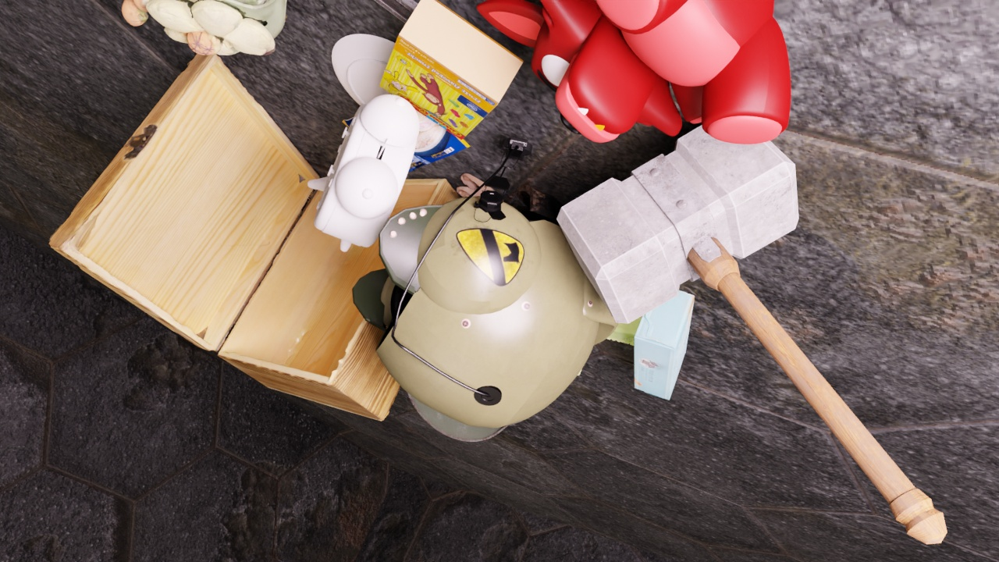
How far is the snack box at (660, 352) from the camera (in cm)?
88.9
